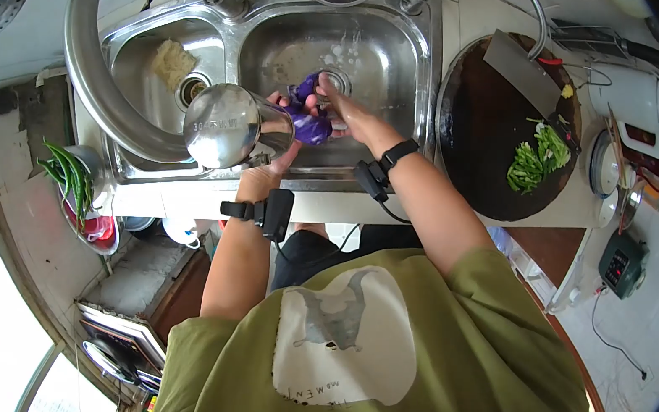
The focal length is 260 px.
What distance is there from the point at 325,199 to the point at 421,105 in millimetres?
259

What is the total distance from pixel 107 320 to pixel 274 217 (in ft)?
3.34

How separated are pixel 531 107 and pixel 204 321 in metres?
0.65

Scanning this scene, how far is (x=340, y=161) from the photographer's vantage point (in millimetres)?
650

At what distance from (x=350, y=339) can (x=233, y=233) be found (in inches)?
8.30

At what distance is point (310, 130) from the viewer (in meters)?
0.38

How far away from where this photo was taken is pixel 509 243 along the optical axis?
1.13 metres

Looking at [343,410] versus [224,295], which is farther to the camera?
[224,295]

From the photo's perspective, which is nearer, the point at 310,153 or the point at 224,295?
the point at 224,295

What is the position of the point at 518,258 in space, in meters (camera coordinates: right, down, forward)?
(1.355, 0.359, 1.446)

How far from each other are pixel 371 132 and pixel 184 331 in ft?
1.31

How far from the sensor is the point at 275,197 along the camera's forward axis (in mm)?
339

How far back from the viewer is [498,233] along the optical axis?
1218 millimetres

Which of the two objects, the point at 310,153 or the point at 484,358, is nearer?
the point at 484,358

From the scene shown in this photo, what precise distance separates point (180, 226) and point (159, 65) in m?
0.78

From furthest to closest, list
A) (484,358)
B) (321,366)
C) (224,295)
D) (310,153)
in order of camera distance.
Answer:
1. (310,153)
2. (224,295)
3. (321,366)
4. (484,358)

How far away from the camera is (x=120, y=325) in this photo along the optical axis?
0.69 m

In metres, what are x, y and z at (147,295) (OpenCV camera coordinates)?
(-0.810, 0.395, 0.890)

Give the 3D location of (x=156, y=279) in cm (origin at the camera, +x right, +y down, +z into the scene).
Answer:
(-80.7, 34.3, 97.8)

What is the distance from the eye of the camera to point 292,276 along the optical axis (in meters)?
0.53

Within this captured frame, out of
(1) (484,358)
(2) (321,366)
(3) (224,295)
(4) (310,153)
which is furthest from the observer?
(4) (310,153)

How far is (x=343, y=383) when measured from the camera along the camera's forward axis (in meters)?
0.17

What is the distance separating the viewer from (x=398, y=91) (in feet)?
1.71
